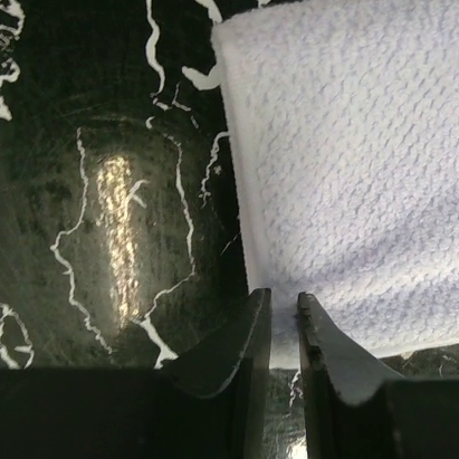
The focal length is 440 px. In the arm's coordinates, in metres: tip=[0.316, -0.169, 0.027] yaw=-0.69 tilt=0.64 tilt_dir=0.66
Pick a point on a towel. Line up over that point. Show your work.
Towel: at (438, 133)
Spot straight below the gripper: (282, 300)
Error right in the image ≈ 0.052 m
Error up in the image ≈ 0.058 m
Image right, in the arm's axes = (cos(yaw), sin(yaw)) = (cos(-0.69), sin(-0.69)) = (0.771, -0.637)
Image up, in the arm's axes = (-sin(yaw), cos(yaw)) = (0.637, 0.771)
Move = error right × image right + error up × image up = 0.052 × (0.771, -0.637) + 0.058 × (0.637, 0.771) = (0.077, 0.012) m
Target = tip + move = (0.316, -0.169) + (0.077, 0.012) = (0.393, -0.157) m
Distance to move = √(0.077² + 0.012²) = 0.078 m
Lined up before the move (within 0.02 m)? 0.078 ≥ 0.02, so no
